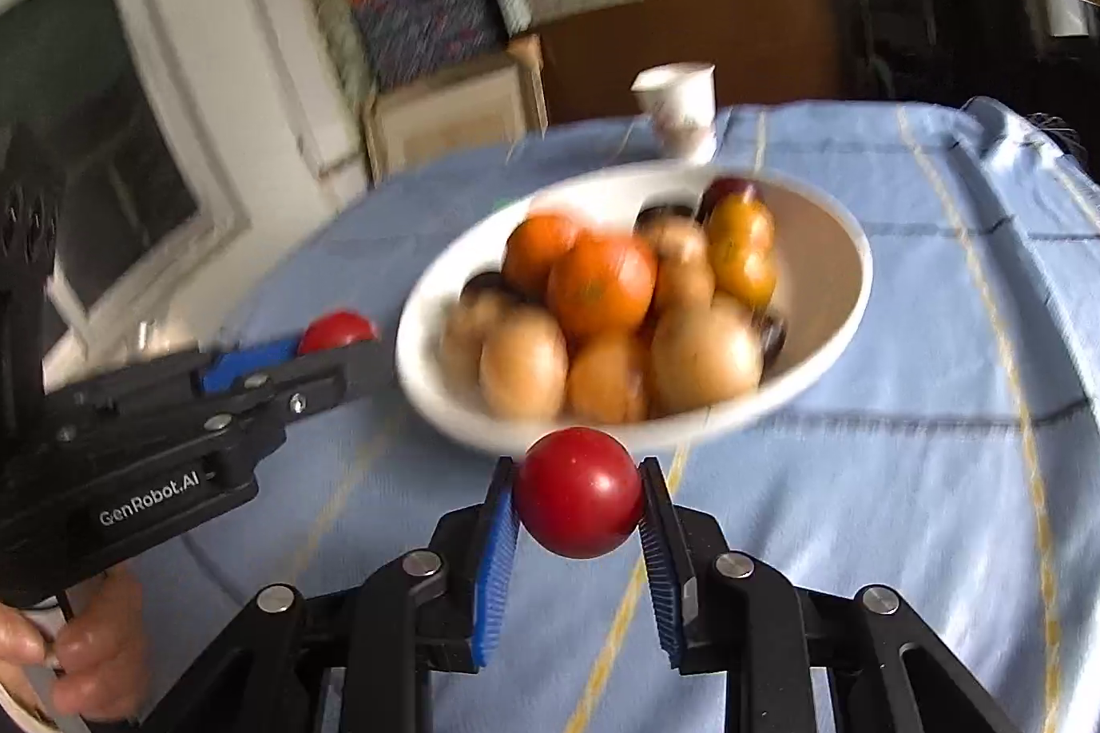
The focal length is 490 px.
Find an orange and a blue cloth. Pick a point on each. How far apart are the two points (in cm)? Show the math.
Orange: at (601, 284), depth ≈ 19.6 cm
Blue cloth: at (991, 324), depth ≈ 19.4 cm
Difference in the image plane ≈ 21.1 cm
Depth difference = 19.6 − 19.4 = 0.2 cm
Total distance = √(difference in the image plane² + depth difference²) = √(21.1² + 0.2²) = 21.1 cm
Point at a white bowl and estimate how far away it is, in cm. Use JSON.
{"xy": [823, 248], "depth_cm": 24.4}
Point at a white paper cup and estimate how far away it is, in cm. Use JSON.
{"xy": [677, 93], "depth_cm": 39.2}
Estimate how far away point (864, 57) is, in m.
0.883
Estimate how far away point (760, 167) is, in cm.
39.7
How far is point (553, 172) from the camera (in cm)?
50.6
